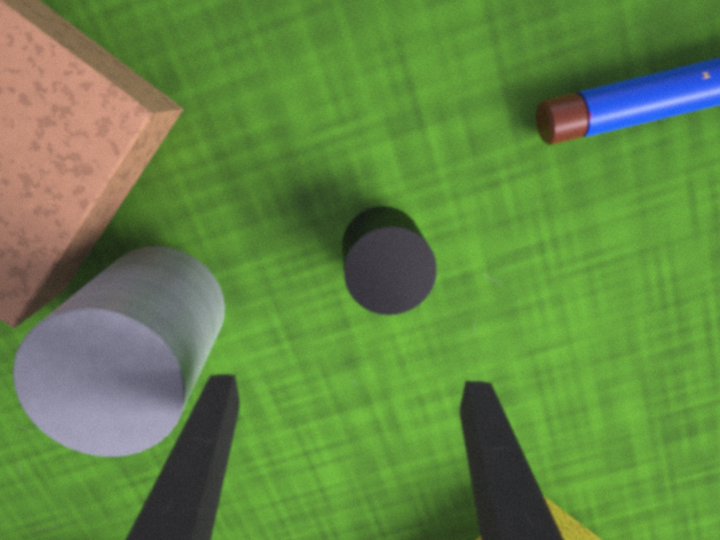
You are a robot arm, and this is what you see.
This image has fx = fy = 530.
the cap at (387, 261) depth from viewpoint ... 16.1 centimeters
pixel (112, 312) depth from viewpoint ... 13.3 centimeters
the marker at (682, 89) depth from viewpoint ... 16.5 centimeters
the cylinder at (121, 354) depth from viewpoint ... 13.7 centimeters
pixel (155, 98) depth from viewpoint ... 15.6 centimeters
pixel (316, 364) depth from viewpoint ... 20.5 centimeters
